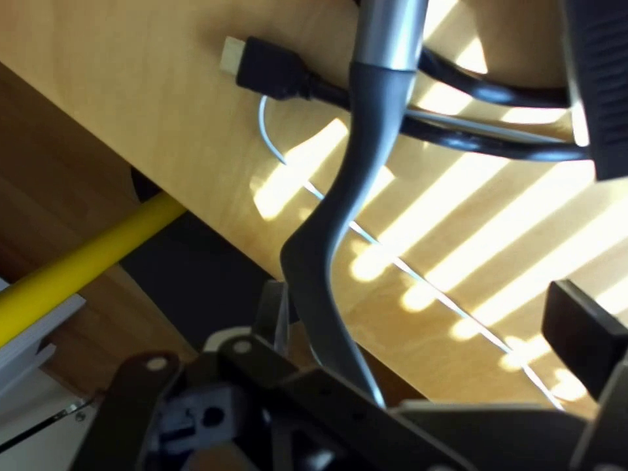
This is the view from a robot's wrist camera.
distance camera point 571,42 Its depth is about 11.1 cm.
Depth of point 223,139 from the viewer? Somewhere near 22.4 cm.
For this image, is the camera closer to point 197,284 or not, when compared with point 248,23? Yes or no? No
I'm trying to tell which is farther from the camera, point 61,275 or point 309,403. point 61,275
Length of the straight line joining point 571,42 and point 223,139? It comes to 15.2 cm.
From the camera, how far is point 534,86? Looks like 17.4 cm.
